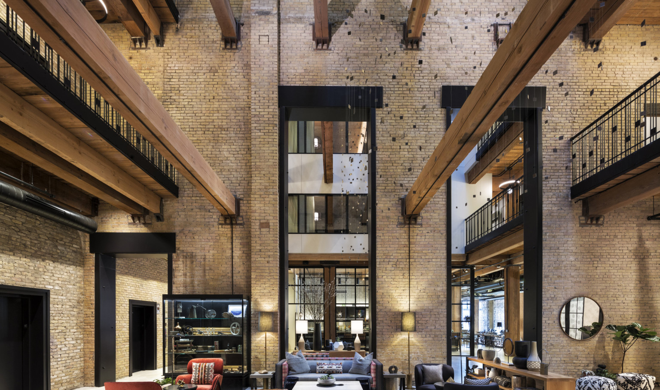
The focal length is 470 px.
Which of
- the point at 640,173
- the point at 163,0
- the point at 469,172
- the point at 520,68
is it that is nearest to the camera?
the point at 520,68

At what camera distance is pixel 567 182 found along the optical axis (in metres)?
10.5

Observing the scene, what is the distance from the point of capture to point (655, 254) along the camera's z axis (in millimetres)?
10258

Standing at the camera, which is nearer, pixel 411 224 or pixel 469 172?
pixel 411 224

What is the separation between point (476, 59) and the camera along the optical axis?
1094cm

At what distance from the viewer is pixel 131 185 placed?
922cm

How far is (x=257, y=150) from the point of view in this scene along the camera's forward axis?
10.6 meters

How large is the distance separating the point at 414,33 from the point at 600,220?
5.84 meters

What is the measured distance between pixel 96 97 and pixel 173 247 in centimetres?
370

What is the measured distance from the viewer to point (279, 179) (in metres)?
10.7

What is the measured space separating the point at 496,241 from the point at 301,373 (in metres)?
7.21

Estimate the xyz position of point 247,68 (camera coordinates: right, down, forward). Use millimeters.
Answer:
(-1933, -2968, 11062)

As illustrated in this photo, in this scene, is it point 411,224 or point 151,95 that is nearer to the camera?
point 151,95

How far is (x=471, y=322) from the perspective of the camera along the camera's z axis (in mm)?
13438

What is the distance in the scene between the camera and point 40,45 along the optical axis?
322 inches

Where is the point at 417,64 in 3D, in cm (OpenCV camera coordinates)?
(203, -304, 1101)

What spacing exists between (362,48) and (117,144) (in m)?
5.96

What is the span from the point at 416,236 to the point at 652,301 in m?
5.19

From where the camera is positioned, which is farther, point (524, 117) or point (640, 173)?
point (524, 117)

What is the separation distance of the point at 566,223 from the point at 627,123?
261 centimetres

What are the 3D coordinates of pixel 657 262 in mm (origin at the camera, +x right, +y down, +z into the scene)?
(7106, 1465, 10227)

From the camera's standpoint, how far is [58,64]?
20.4ft

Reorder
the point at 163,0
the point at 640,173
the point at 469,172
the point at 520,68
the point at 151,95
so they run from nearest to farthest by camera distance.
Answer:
the point at 520,68 < the point at 151,95 < the point at 640,173 < the point at 163,0 < the point at 469,172
